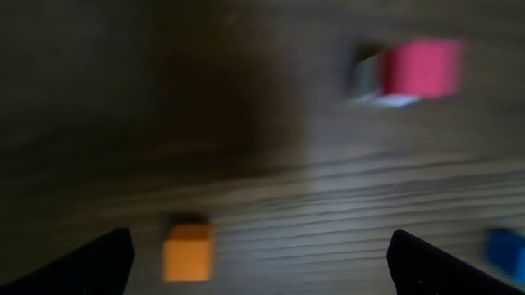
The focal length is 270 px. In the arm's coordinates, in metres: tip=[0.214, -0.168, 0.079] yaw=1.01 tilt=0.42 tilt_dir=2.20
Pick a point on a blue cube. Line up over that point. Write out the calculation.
Blue cube: pixel (504, 249)
Where the gripper would land: (245, 189)
Gap right in the image ≈ 0.187 m
Gap up in the image ≈ -0.044 m
Image right, in the arm's axes = (cos(yaw), sin(yaw)) = (cos(1.01), sin(1.01)) = (0.532, 0.847)
Image up, in the arm's axes = (-sin(yaw), cos(yaw)) = (-0.847, 0.532)
Move = gap right × image right + gap up × image up = 0.187 × (0.532, 0.847) + (-0.044) × (-0.847, 0.532) = (0.137, 0.135) m
New position = tip + move = (0.214, -0.168) + (0.137, 0.135) = (0.351, -0.033) m
Length of the move = √(0.137² + 0.135²) = 0.192 m
Lined up to begin with (within 0.02 m)? 0.192 ≥ 0.02, so no
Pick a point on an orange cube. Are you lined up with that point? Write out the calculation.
Orange cube: pixel (188, 249)
Where the gripper would land: (245, 189)
Gap right in the image ≈ -0.035 m
Gap up in the image ≈ -0.030 m
Image right, in the arm's axes = (cos(yaw), sin(yaw)) = (cos(1.01), sin(1.01)) = (0.532, 0.847)
Image up, in the arm's axes = (-sin(yaw), cos(yaw)) = (-0.847, 0.532)
Move = gap right × image right + gap up × image up = -0.035 × (0.532, 0.847) + (-0.030) × (-0.847, 0.532) = (0.007, -0.046) m
New position = tip + move = (0.214, -0.168) + (0.007, -0.046) = (0.221, -0.214) m
Length of the move = √(0.007² + (-0.046)²) = 0.047 m
Lined up (within 0.02 m)? 0.047 ≥ 0.02, so no
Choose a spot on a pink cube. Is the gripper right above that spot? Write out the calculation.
Pink cube: pixel (422, 68)
Where the gripper would land: (245, 189)
Gap right in the image ≈ 0.085 m
Gap up in the image ≈ 0.072 m
Image right, in the arm's axes = (cos(yaw), sin(yaw)) = (cos(1.01), sin(1.01)) = (0.532, 0.847)
Image up, in the arm's axes = (-sin(yaw), cos(yaw)) = (-0.847, 0.532)
Move = gap right × image right + gap up × image up = 0.085 × (0.532, 0.847) + 0.072 × (-0.847, 0.532) = (-0.016, 0.110) m
New position = tip + move = (0.214, -0.168) + (-0.016, 0.110) = (0.198, -0.058) m
Length of the move = √((-0.016)² + 0.110²) = 0.111 m
Lined up (within 0.02 m)? 0.111 ≥ 0.02, so no
